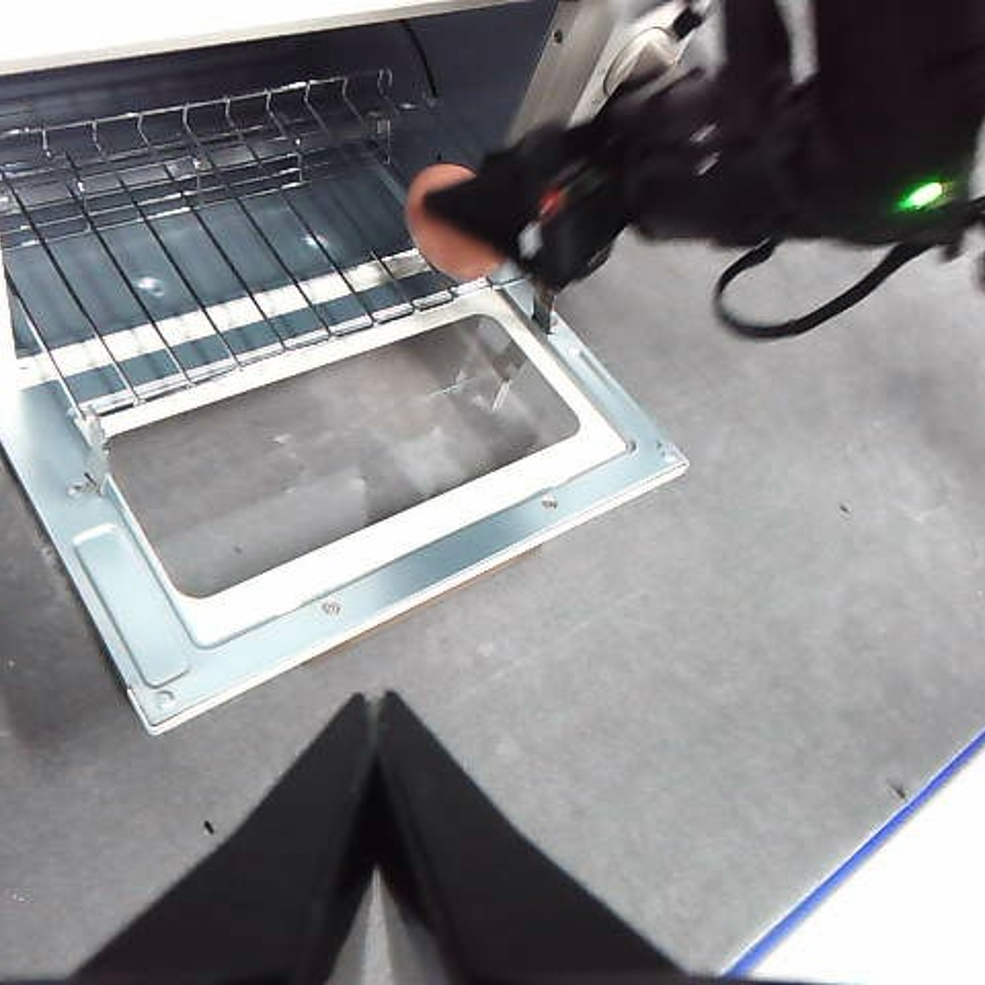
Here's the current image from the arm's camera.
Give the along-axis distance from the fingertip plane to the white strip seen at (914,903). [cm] The white strip seen at (914,903): 21.7 cm.
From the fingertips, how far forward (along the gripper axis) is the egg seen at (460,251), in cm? That'd be 33.8 cm.
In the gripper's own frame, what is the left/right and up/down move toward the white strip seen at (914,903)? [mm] It's 235 mm right and 243 mm down in the gripper's frame.
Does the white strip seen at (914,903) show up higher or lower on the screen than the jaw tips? The white strip seen at (914,903) is lower in the photo.
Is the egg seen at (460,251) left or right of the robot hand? My answer: right.
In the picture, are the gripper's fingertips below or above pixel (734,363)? In the picture, the gripper's fingertips are below pixel (734,363).
